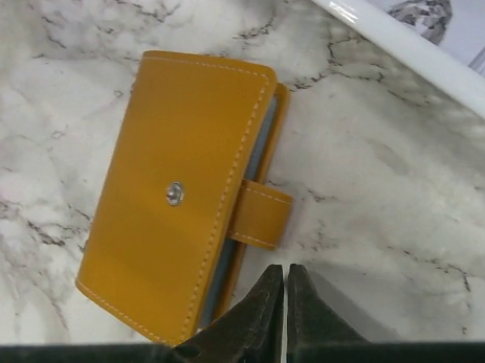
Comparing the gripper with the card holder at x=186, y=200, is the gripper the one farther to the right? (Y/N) Y
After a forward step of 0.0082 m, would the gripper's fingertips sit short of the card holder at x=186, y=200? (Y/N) Y
